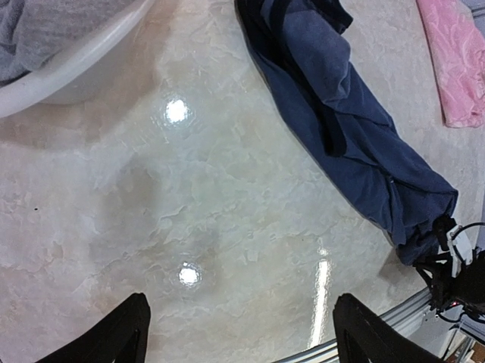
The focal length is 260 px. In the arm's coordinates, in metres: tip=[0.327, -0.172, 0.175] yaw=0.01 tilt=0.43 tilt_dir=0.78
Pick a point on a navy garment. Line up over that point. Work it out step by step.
Navy garment: at (298, 49)
Where the gripper would land: (187, 207)
Offset right in the picture: about 0.099 m
Offset up in the picture: about 0.155 m
Picture right, in the arm's axes = (cos(yaw), sin(yaw)) = (cos(0.01), sin(0.01)) = (1.000, 0.010)
Picture up, in the arm's axes = (-sin(yaw), cos(yaw)) = (-0.010, 1.000)
Move = offset right * picture right + offset up * picture up = 0.099 * (1.000, 0.010) + 0.155 * (-0.010, 1.000) = (0.097, 0.156) m
Target = tip + move = (0.327, -0.172) + (0.097, 0.156) = (0.424, -0.016) m
Length of the move = sqrt(0.097^2 + 0.156^2) = 0.184 m
Lined up already (within 0.02 m)? 0.184 >= 0.02, so no
